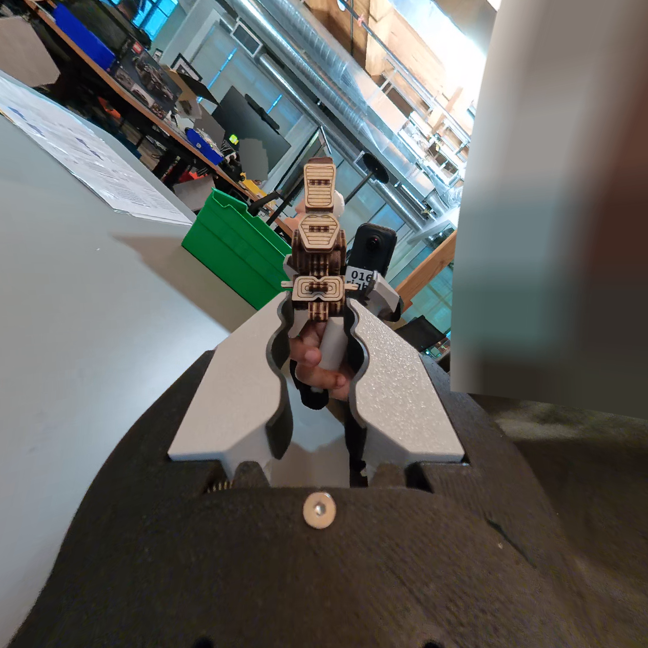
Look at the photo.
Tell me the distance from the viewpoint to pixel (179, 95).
2001 mm
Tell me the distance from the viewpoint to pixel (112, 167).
465 mm
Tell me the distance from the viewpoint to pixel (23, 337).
156 mm
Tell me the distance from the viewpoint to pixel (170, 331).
257 mm
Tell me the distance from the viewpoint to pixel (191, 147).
2248 mm
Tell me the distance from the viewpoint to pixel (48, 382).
149 mm
